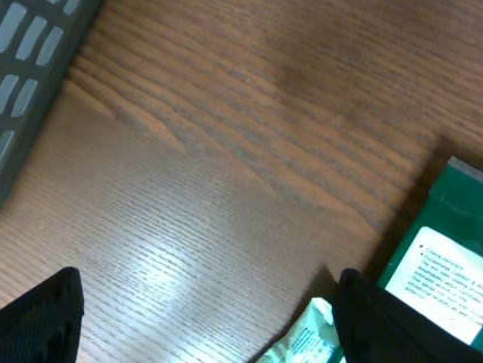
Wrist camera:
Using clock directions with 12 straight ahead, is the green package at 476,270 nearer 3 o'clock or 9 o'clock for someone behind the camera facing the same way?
3 o'clock
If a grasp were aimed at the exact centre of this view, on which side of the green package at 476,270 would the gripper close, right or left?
left
